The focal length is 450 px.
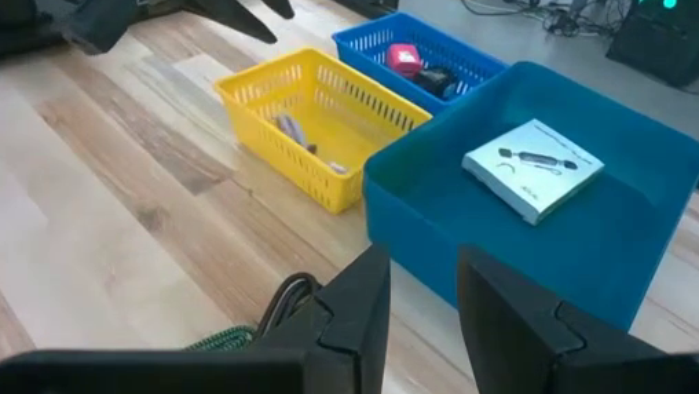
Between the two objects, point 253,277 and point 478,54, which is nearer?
point 253,277

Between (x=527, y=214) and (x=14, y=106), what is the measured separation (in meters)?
0.464

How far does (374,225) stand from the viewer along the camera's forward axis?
12.67 inches

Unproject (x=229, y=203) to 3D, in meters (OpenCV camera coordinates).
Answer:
(-0.094, 0.005, 0.361)

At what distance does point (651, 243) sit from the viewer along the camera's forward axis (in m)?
0.316

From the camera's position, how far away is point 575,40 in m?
2.630

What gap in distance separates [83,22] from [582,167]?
394mm

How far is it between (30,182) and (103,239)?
89 mm

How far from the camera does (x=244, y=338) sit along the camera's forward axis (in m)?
0.275

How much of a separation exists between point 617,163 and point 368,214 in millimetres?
268

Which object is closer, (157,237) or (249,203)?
(157,237)

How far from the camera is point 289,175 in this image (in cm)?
37.5

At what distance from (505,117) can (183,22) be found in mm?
405

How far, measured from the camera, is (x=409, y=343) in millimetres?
290

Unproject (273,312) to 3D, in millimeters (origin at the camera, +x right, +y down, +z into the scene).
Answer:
(-46, 70, 280)

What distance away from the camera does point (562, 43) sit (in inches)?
102.32

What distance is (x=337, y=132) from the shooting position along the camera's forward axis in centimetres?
43.1

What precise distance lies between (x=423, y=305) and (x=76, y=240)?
0.807 feet

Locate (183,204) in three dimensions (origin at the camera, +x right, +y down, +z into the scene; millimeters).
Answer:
(-128, 6, 356)

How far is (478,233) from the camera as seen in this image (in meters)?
0.358

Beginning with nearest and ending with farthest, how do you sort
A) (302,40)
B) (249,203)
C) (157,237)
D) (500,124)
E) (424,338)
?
(424,338), (157,237), (249,203), (500,124), (302,40)

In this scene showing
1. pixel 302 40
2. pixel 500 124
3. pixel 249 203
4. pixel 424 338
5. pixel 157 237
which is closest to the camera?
pixel 424 338

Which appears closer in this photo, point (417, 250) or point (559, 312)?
point (559, 312)
